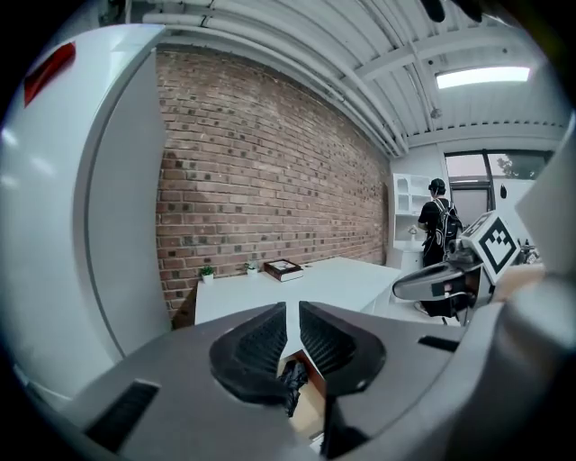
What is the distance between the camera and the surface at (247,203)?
About 807 millimetres.

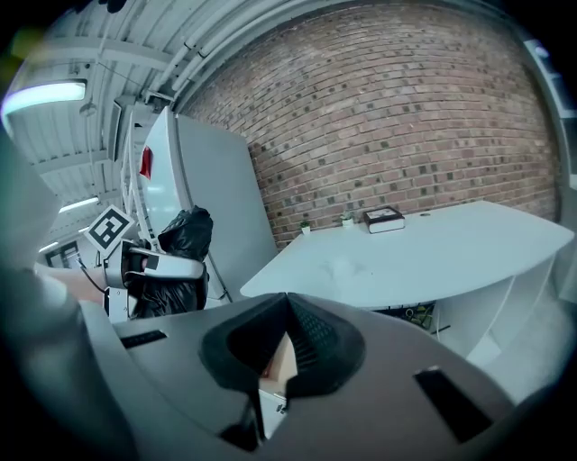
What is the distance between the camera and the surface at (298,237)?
About 846 millimetres.

